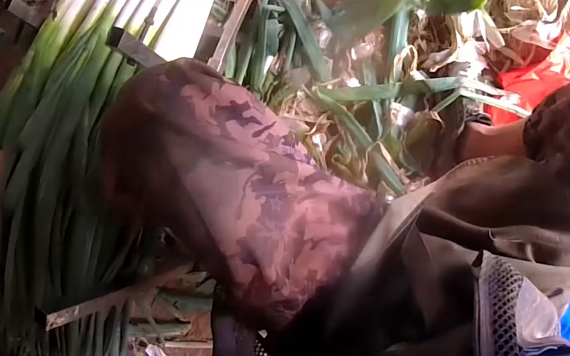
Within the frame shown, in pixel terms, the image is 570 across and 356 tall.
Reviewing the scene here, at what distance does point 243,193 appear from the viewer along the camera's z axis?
39.9 centimetres

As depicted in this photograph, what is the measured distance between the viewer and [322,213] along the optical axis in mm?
465

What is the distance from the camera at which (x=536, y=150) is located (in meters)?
0.494

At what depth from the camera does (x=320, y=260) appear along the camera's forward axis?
0.429m

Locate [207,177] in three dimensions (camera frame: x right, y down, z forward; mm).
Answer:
(-75, 1, 369)

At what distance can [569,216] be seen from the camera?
0.367 metres

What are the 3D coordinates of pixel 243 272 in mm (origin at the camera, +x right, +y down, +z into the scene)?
(-46, 101, 403)

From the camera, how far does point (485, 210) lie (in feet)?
1.501

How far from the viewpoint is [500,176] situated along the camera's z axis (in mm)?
456

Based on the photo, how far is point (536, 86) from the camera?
66.3 cm

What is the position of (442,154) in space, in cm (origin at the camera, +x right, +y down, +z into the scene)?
(31.6, -4.2, 73.1)

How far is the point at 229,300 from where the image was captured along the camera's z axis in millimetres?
430
